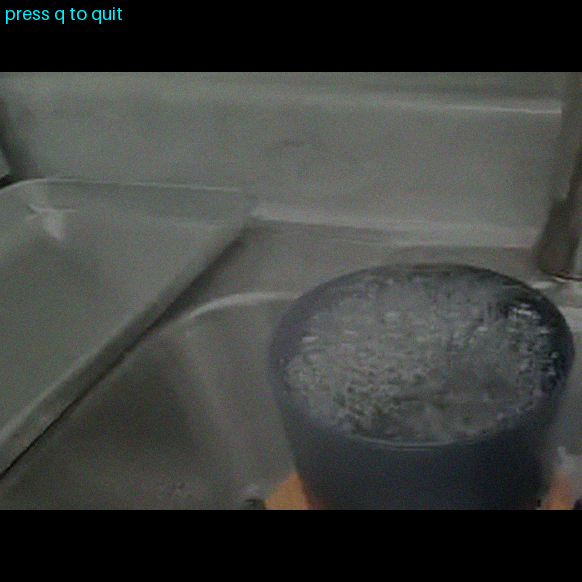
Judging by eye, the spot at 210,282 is 15.4 inches from the camera.
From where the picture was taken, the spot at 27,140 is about 21.8 inches away.
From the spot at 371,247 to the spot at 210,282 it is 4.9 inches.
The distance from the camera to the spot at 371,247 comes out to 16.0 inches.
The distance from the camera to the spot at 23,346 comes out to 13.9 inches.
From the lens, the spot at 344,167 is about 17.3 inches away.
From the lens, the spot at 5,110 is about 21.6 inches away.
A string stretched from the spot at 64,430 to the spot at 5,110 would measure 14.6 inches.
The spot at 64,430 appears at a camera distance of 11.2 inches.
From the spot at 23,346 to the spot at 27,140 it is 10.6 inches.
